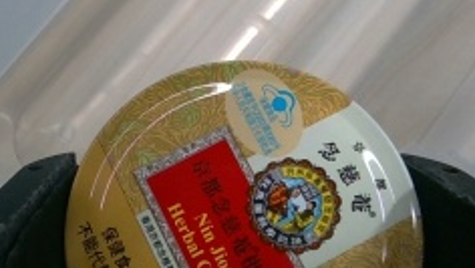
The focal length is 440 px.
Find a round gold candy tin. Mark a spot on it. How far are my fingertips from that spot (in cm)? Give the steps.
Where the fingertips would meet: at (234, 182), depth ≈ 11.4 cm
Round gold candy tin: at (246, 238), depth ≈ 7.7 cm
Ahead = object depth - fingertip depth = 7.7 - 11.4 = -3.7 cm
Right of the fingertips ≈ -0.1 cm
Down from the fingertips ≈ 0.8 cm
Total distance = √(ahead² + right² + down²) = √((-3.7)² + (-0.1)² + 0.8²) = 3.8 cm
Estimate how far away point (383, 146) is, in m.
0.08
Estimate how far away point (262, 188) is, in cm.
7.8
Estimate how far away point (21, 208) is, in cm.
7.2
